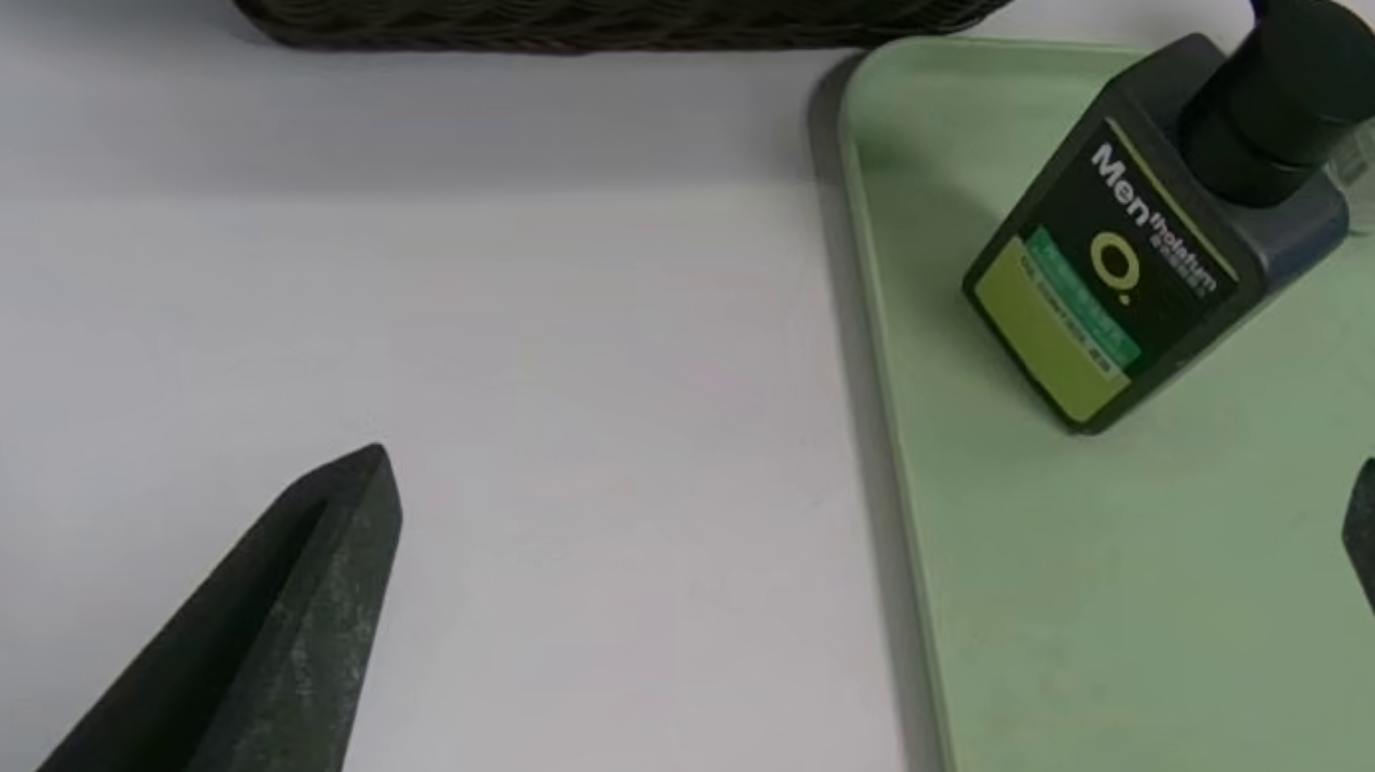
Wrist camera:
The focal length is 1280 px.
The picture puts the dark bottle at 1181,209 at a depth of 29.7 cm.
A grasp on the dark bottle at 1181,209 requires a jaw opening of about 6.2 cm.
